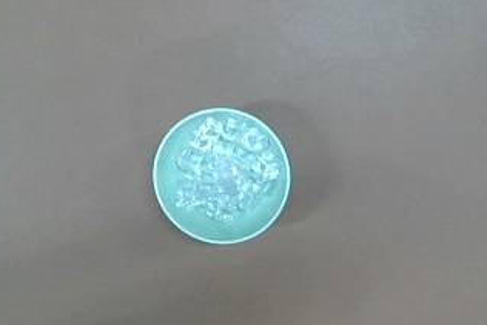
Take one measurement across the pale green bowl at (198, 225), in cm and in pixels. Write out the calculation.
True size: about 13.6 cm
Edges: (172, 127), (271, 225)
Apparent size = sqrt((271 - 172)^2 + (225 - 127)^2) = 139 px
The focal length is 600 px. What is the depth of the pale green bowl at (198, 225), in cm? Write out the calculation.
Distance from the camera = focal length * true size / apparent size = 600 * 13.6 / 139 = 58.7 cm
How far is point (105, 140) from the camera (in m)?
0.628
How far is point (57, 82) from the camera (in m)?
0.618
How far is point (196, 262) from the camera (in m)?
0.651
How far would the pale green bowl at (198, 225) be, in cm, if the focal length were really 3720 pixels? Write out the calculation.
Distance from the camera = focal length * true size / apparent size = 3720 * 13.6 / 139 = 364.0 cm
